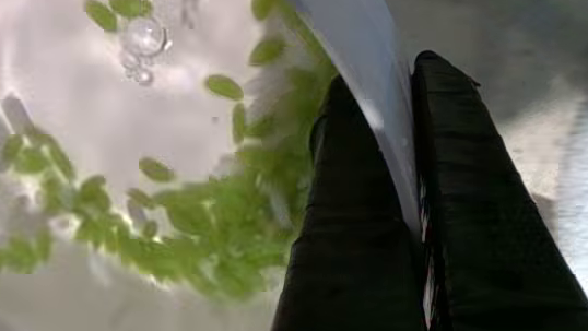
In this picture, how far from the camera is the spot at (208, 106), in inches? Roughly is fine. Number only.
6

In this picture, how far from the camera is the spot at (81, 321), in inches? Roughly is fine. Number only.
7

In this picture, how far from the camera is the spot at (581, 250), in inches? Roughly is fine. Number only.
7

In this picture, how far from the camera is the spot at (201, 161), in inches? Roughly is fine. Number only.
6

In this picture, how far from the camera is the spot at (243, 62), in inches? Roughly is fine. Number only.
6

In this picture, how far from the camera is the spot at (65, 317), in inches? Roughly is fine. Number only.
7

